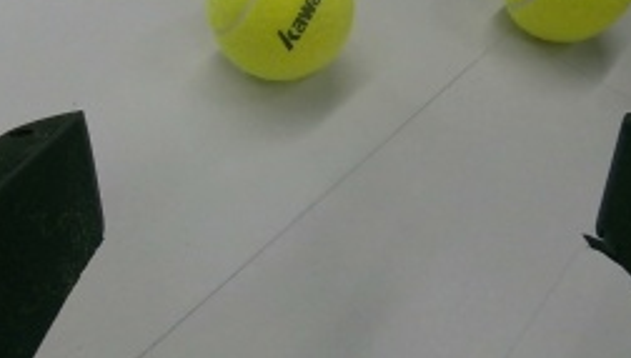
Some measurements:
The z-distance from the camera to the surface at (x=259, y=226) is 0.21 meters.
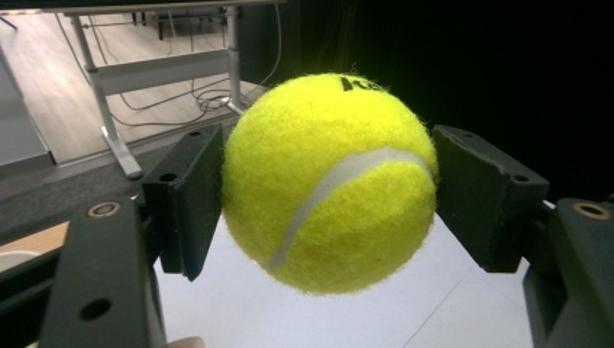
The z-distance from the camera to the surface at (x=394, y=35) is 1.42 meters.
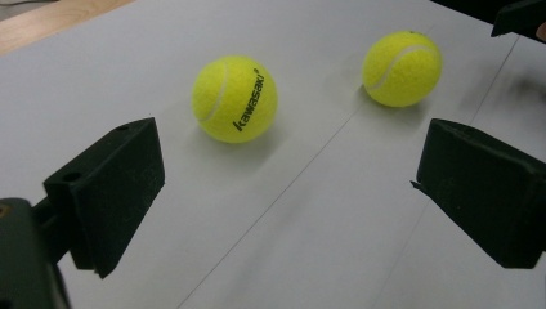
The z-distance from the camera to the surface at (x=401, y=162) is 0.24 meters.
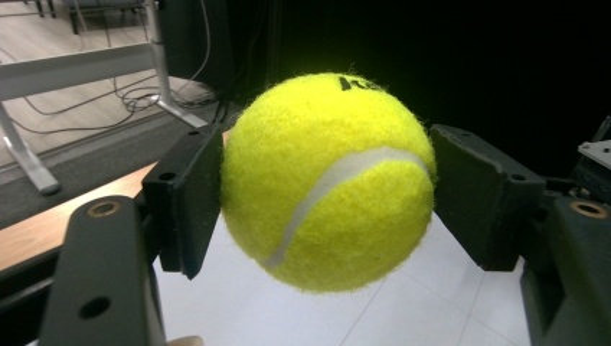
The z-distance from the camera to the surface at (x=143, y=232) is 0.07 meters.
